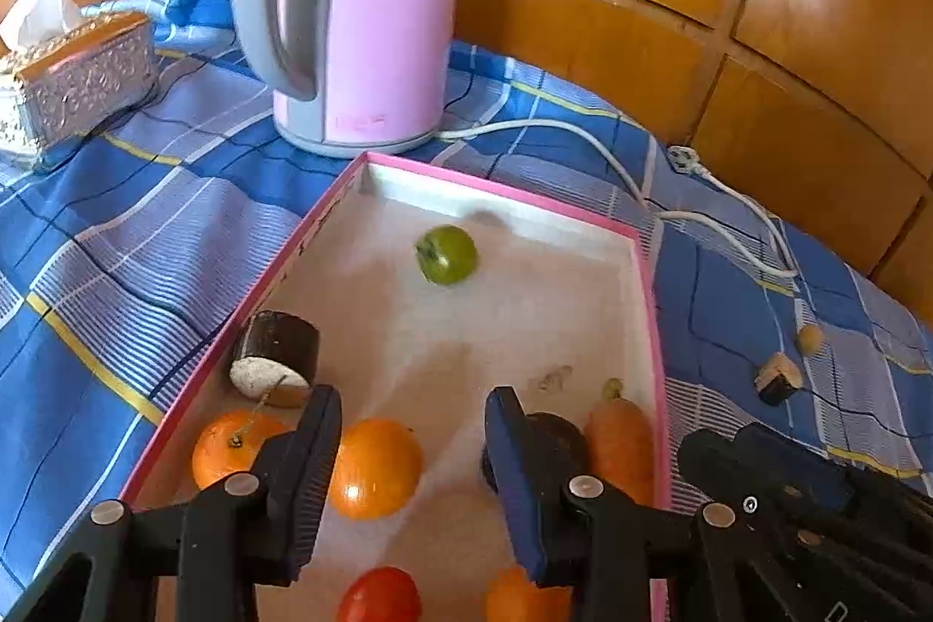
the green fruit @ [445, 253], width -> It's about 1.2 inches across.
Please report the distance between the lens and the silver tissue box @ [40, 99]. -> The camera is 10.2 inches from the silver tissue box @ [40, 99].
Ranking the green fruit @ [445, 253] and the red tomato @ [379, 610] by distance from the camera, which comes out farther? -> It's the green fruit.
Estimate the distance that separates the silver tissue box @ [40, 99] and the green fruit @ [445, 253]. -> About 13.5 inches, straight-line.
